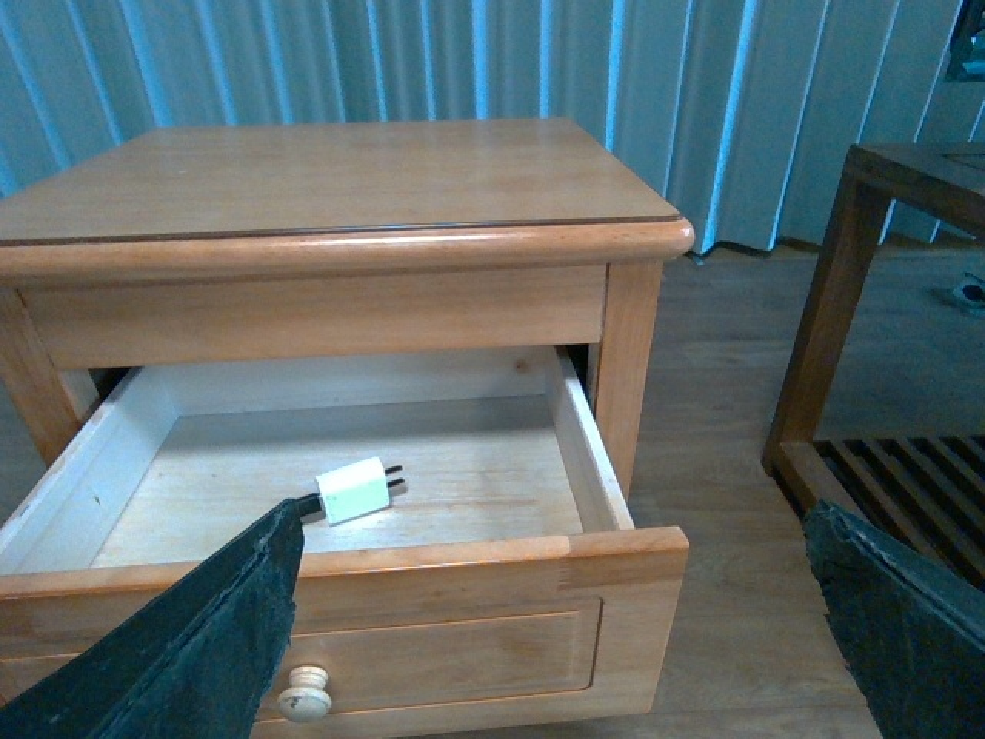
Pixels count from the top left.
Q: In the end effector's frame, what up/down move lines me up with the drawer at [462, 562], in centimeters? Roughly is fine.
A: down: 14 centimeters
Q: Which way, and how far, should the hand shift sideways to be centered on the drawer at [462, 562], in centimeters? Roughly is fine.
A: left: 2 centimeters
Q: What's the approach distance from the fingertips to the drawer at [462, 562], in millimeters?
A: 120 millimeters
